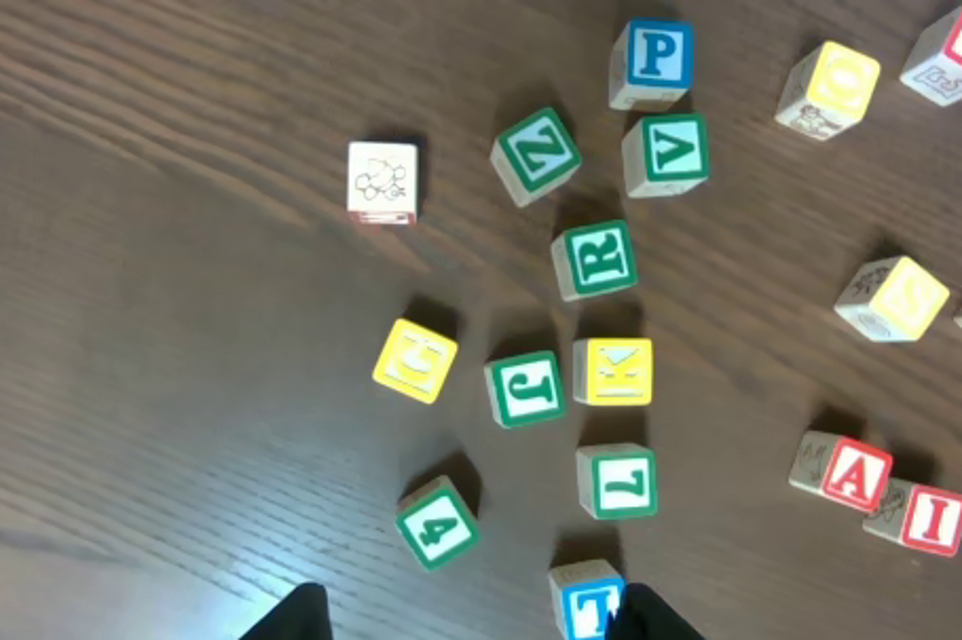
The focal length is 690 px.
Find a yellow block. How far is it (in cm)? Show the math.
Location: (411, 366)
Endpoints: (383, 348), (448, 374)
Span in the image = √((448 - 383)² + (374 - 348)²) = 70 px
True span ≈ 3.1 cm
Depth = focal length × true span / span in the image = 690 × 3.1 / 70 = 30.6 cm
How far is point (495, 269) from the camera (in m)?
0.34
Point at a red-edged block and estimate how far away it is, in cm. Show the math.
Location: (857, 472)
Endpoints: (846, 503), (868, 446)
Span in the image = √((868 - 846)² + (503 - 446)²) = 61 px
True span ≈ 2.9 cm
Depth = focal length × true span / span in the image = 690 × 2.9 / 61 = 32.8 cm
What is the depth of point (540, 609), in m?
0.34
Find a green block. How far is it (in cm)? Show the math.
Location: (525, 383)
Endpoints: (491, 397), (562, 382)
Span in the image = √((562 - 491)² + (397 - 382)²) = 73 px
True span ≈ 3.2 cm
Depth = focal length × true span / span in the image = 690 × 3.2 / 73 = 30.2 cm
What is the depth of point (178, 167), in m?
0.33
